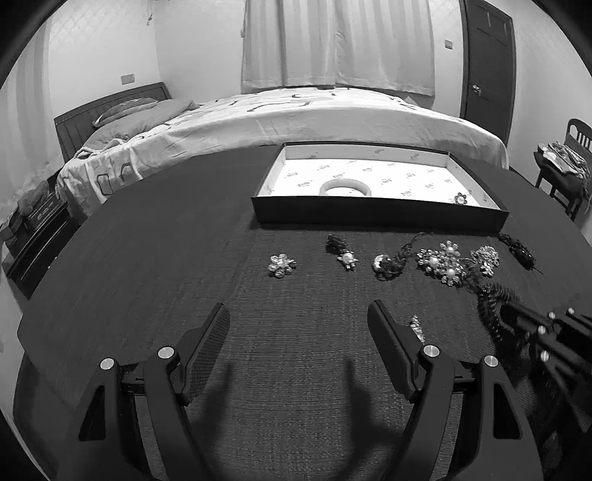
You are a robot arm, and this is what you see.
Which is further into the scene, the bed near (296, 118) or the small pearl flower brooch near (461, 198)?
The more distant is the bed.
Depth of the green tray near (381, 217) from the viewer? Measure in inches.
Roughly 9.1 in.
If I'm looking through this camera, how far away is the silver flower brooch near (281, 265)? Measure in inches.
Its depth is about 7.7 in.
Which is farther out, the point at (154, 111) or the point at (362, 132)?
My answer is the point at (154, 111).
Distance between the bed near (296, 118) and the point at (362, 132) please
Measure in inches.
Just about 7.3 in.
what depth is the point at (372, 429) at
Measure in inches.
Approximately 3.8 in.
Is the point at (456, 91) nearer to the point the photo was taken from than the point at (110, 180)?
No
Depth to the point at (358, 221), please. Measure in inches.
The camera is 9.4 in from the point at (358, 221).
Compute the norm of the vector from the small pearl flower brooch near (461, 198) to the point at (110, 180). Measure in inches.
roughly 42.7 in
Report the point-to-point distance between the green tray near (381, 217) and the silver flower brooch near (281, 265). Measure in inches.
They're about 4.7 in apart.
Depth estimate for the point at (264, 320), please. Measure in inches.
That's 6.5 in.
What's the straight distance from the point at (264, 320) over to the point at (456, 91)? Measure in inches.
That's roughly 96.5 in.
